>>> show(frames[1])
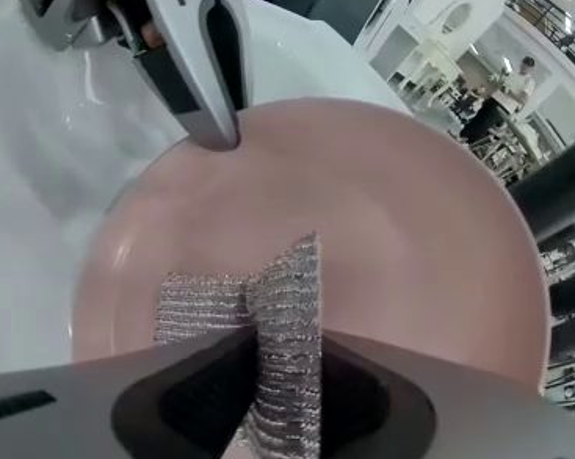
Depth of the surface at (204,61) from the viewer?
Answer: 9.7 centimeters.
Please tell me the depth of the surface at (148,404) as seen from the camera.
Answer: 4.8 centimeters.
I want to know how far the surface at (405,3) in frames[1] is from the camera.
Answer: 80.7 centimeters.
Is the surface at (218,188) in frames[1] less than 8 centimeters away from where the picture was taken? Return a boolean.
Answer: False
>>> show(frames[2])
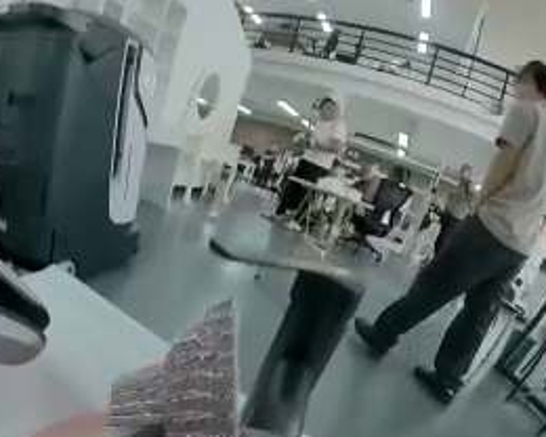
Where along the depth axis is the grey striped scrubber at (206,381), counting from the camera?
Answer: 8.1 centimeters.
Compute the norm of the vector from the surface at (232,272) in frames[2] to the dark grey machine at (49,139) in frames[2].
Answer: 136.9 centimeters.
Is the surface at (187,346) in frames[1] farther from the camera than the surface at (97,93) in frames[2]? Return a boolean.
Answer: False
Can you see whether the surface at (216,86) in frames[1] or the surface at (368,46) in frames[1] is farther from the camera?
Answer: The surface at (368,46) in frames[1].
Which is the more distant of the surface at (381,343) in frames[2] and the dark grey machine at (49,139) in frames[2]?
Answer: The surface at (381,343) in frames[2].
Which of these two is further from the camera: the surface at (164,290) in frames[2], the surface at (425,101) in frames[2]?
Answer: The surface at (425,101) in frames[2].
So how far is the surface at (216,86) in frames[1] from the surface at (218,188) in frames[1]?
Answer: 6.3 centimeters.
